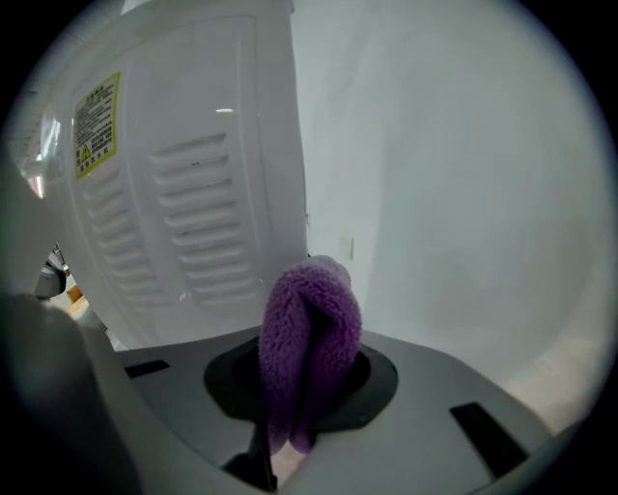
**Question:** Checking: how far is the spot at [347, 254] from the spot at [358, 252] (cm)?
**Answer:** The spot at [347, 254] and the spot at [358, 252] sit about 7.1 centimetres from each other.

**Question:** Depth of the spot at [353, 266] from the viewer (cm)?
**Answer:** The scene depth at the spot at [353, 266] is 52.4 centimetres.

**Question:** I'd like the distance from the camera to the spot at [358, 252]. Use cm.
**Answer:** The spot at [358, 252] appears at a camera distance of 48.4 centimetres.

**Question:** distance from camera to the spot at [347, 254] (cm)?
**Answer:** The photo places the spot at [347, 254] at a depth of 55.0 centimetres.

